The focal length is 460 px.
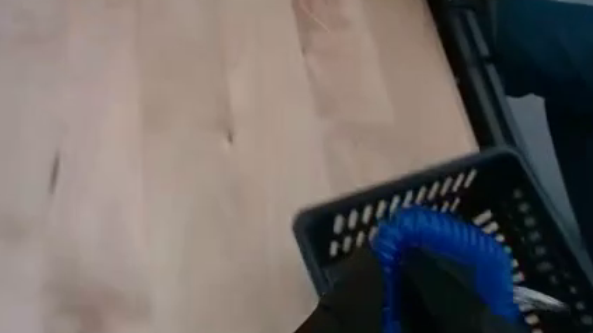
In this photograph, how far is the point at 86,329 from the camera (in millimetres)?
225

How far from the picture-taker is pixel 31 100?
0.892 ft

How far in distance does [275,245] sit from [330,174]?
5.8cm

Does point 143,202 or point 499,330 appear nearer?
point 499,330

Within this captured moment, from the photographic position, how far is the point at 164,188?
26.2 centimetres

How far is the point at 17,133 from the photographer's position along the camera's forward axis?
0.262m

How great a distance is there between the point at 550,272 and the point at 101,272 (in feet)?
0.751

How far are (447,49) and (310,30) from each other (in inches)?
4.21

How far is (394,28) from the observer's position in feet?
1.142

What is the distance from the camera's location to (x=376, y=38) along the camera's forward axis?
13.40 inches

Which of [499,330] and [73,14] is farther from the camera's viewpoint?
[73,14]

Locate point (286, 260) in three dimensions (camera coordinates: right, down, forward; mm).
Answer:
(-5, 53, 255)

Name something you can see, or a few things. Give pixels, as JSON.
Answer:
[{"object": "blue coil ring", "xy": [407, 234]}]

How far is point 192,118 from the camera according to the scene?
284mm

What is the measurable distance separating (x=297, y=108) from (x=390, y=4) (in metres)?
0.129

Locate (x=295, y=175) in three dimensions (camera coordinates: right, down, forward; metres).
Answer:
(0.000, 0.006, 0.279)

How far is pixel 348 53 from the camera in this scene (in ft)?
1.078

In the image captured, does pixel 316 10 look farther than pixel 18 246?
Yes
